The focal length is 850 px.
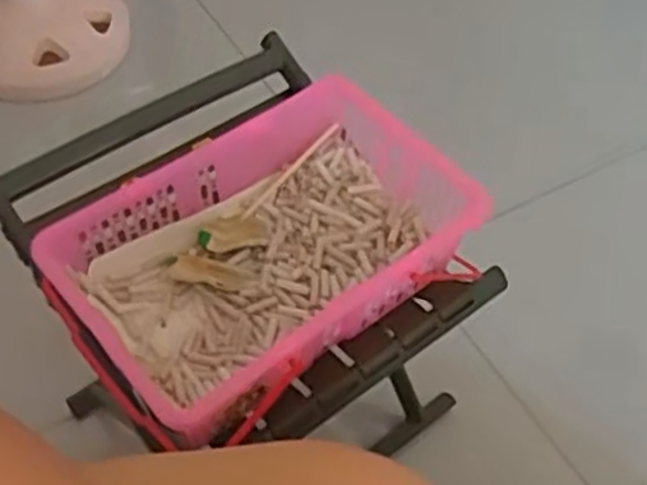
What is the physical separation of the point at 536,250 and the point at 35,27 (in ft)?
2.553

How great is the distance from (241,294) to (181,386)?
9.8 centimetres

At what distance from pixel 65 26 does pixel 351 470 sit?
3.178 ft

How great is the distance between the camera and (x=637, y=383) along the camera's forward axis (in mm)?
1219

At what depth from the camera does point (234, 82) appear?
0.830 meters

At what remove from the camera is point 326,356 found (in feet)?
2.341

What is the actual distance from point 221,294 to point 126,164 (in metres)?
0.158

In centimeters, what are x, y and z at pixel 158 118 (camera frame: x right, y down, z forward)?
(-15.5, -11.7, 79.7)

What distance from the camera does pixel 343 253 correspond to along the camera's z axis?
74.3 cm

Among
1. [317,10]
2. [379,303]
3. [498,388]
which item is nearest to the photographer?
[379,303]

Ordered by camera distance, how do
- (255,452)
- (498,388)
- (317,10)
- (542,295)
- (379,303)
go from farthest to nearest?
(317,10) > (542,295) > (498,388) > (379,303) > (255,452)

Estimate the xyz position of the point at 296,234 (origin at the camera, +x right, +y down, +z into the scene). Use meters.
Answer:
(-0.024, -0.007, 0.766)

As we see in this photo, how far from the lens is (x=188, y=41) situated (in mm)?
1494

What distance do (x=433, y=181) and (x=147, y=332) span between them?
0.921 ft

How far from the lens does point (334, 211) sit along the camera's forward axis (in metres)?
0.771

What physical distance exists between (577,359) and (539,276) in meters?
0.133

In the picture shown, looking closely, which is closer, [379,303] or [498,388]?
[379,303]

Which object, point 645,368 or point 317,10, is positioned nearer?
point 645,368

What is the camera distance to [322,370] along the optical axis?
711 mm

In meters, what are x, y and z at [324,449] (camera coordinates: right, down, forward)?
(0.001, 0.112, 0.457)

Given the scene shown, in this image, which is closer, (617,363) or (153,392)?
(153,392)

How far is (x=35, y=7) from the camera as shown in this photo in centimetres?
122.4

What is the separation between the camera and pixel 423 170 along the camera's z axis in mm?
759
